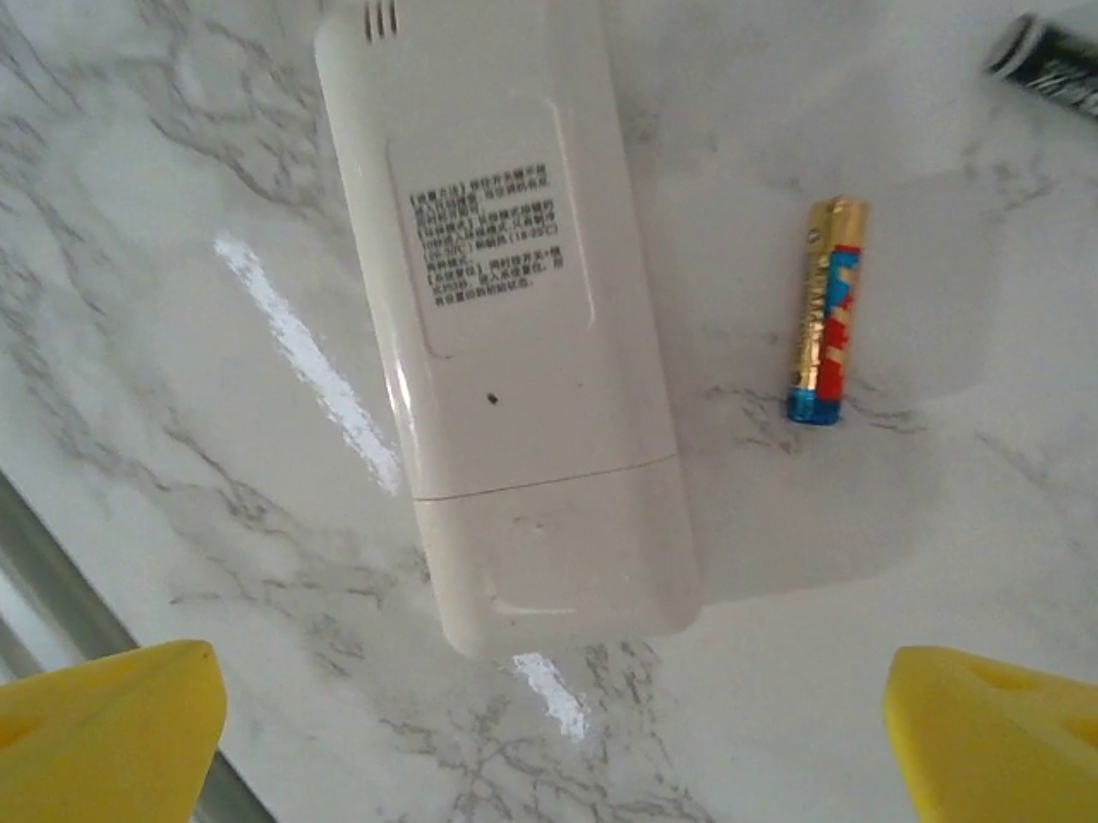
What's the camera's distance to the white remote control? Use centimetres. 12.1 centimeters
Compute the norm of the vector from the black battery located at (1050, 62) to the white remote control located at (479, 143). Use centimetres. 10.1 centimeters
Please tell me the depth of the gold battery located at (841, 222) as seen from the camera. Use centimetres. 12.4 centimeters
